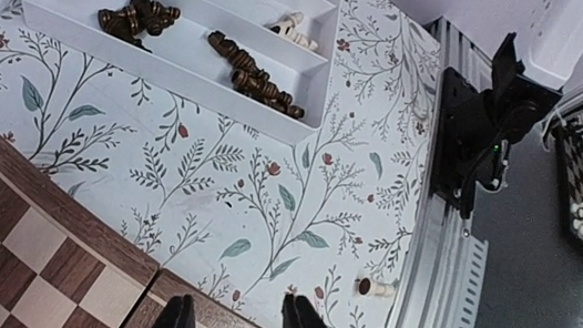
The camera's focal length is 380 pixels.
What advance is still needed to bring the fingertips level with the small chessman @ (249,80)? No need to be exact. about 0.23m
